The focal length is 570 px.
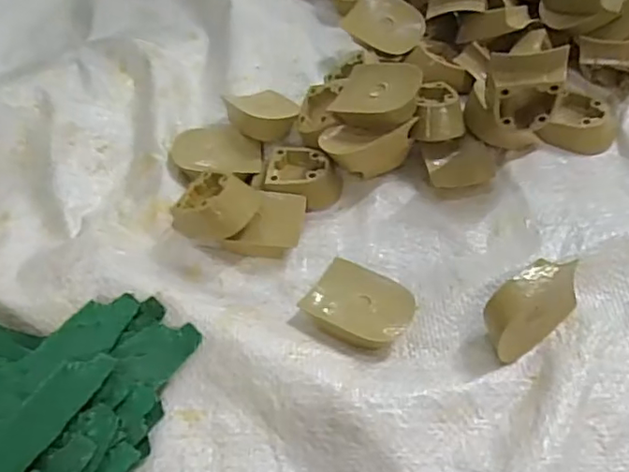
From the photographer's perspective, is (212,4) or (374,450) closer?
(374,450)

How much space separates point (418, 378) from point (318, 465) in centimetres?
6.4

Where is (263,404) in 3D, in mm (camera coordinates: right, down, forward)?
(-25, 83, 283)

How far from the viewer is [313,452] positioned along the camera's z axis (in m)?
0.27

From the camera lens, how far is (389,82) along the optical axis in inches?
13.62

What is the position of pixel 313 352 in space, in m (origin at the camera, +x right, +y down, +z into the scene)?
(-0.001, 0.059, 0.292)

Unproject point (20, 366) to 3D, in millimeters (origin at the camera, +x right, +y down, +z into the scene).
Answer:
(-151, 67, 294)

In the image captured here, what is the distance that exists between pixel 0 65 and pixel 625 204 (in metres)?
0.48

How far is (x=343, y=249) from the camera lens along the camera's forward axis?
1.127ft

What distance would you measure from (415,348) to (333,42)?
0.861 feet

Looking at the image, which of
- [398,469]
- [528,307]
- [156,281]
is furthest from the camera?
[156,281]

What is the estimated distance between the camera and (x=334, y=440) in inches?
10.67

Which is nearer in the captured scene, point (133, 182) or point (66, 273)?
point (66, 273)

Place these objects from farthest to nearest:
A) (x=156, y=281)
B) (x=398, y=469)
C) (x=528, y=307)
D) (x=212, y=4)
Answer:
(x=212, y=4) → (x=156, y=281) → (x=528, y=307) → (x=398, y=469)

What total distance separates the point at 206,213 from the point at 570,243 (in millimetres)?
206

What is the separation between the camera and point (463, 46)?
41.5 centimetres

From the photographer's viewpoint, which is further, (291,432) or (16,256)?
(16,256)

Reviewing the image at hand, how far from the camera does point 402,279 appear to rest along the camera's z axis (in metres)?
0.33

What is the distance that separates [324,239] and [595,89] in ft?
0.75

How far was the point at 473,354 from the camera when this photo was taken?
300 millimetres

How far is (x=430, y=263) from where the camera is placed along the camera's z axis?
334mm

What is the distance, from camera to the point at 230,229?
0.33 metres

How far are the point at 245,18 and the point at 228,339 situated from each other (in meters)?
0.28
